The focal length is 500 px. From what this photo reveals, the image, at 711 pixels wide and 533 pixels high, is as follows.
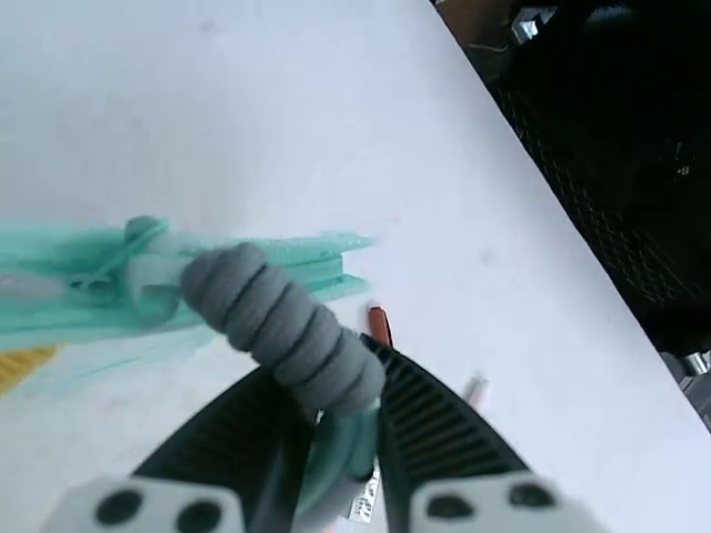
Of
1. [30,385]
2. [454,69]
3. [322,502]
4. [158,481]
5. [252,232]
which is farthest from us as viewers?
[454,69]

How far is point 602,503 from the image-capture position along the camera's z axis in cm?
38.1

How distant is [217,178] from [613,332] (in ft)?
1.13

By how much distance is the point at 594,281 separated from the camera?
43.5cm

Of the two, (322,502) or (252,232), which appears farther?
(252,232)

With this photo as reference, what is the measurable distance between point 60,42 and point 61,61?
0.01m

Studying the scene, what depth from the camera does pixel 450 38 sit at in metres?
0.45

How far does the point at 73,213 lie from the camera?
0.981ft

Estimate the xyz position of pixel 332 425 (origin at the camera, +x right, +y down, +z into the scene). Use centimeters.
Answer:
(-0.7, 3.3, 10.5)

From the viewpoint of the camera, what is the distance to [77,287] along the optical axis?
4.51 inches

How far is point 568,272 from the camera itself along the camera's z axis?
0.43 metres

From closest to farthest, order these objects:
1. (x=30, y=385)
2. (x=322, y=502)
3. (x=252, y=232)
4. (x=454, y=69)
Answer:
(x=322, y=502)
(x=30, y=385)
(x=252, y=232)
(x=454, y=69)

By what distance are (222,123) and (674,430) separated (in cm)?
43.9

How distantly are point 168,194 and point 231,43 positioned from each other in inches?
5.08

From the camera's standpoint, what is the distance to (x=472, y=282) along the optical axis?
389 mm

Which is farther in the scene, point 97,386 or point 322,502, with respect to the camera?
point 97,386

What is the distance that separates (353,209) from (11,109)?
0.727 ft

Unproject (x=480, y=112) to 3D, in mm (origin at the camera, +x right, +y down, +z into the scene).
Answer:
(99, -135, 439)

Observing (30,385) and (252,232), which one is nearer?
(30,385)

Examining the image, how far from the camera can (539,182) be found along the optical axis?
1.452 feet

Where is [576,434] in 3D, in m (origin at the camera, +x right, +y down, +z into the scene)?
(0.161, 0.129, 0.388)

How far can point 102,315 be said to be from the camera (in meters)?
0.12

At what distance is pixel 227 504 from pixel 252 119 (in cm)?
32.2
